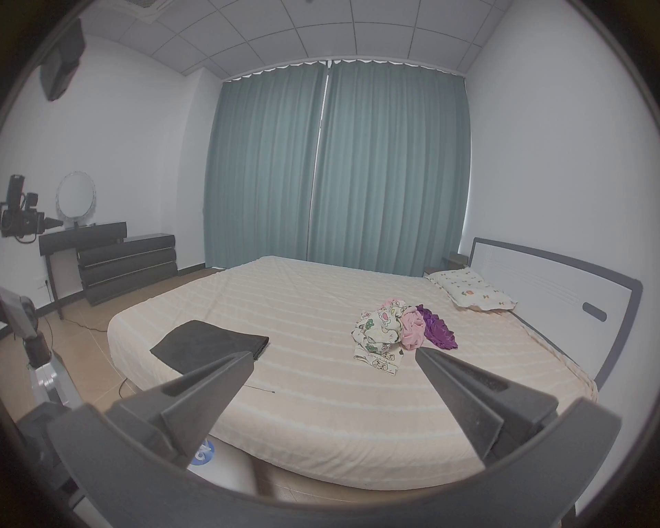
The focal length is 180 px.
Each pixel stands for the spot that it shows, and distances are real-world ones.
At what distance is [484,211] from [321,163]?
1685 mm

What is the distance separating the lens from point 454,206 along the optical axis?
1618 millimetres

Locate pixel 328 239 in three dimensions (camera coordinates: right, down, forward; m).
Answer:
(-0.016, -0.273, 1.968)

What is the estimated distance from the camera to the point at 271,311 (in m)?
0.746

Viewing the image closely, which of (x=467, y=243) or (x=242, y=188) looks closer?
(x=467, y=243)

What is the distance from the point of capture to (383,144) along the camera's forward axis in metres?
1.610

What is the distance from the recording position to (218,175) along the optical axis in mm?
2029

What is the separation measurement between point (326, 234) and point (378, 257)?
0.631 meters

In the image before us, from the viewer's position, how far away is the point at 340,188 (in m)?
1.807

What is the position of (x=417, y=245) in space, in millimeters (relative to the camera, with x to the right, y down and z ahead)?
(948, -207, 1810)

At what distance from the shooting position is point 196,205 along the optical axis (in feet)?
6.660

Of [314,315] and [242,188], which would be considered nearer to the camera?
[314,315]

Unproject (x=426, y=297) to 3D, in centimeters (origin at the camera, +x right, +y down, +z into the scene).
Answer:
(63.0, 21.3, 107.1)

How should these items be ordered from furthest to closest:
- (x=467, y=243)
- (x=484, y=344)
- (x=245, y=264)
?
(x=467, y=243), (x=245, y=264), (x=484, y=344)

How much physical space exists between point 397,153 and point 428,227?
844mm

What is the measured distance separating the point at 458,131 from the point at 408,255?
152.1 cm

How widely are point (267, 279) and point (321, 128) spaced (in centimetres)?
172.3

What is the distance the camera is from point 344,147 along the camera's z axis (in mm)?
1691

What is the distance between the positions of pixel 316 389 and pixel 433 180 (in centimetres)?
203.2

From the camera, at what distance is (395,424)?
302mm

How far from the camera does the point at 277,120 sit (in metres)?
1.733

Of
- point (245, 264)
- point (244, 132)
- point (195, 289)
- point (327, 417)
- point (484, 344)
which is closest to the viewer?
point (327, 417)

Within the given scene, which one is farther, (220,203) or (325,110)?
(220,203)
